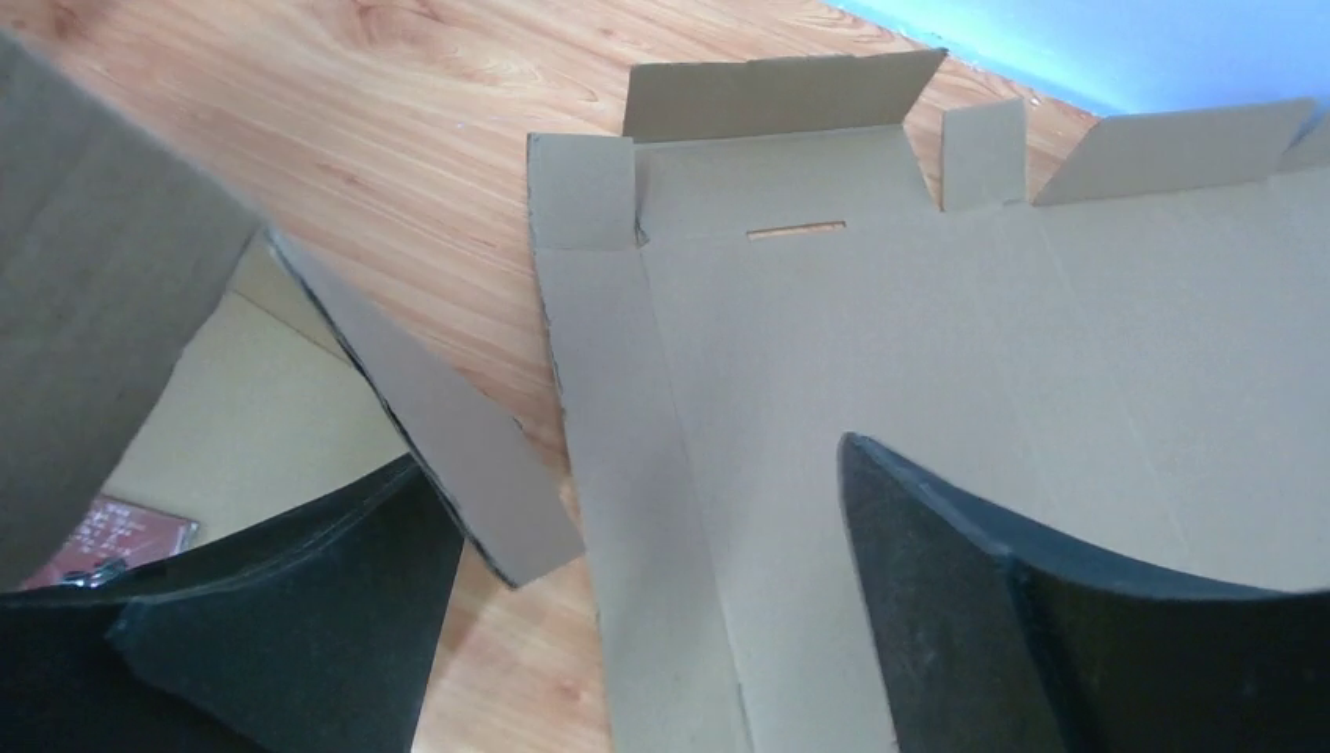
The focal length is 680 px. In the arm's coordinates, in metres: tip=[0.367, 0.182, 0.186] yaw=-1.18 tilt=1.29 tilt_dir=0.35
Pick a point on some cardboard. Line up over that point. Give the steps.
Cardboard: pixel (1068, 345)
Going straight down, the gripper lands at: (600, 558)
Gap right in the picture ~ 0.257 m
Gap up in the picture ~ 0.118 m
Picture right, in the arm's axes = (cos(yaw), sin(yaw)) = (cos(-1.18), sin(-1.18)) = (0.381, -0.925)
Picture up, in the arm's axes = (-sin(yaw), cos(yaw)) = (0.925, 0.381)
Move = gap right * picture right + gap up * picture up = 0.257 * (0.381, -0.925) + 0.118 * (0.925, 0.381) = (0.207, -0.193) m
New position = tip + move = (0.367, 0.182) + (0.207, -0.193) = (0.574, -0.011) m
Length of the move = sqrt(0.207**2 + (-0.193)**2) = 0.283 m
Lined up already (within 0.02 m)? 0.283 >= 0.02, so no
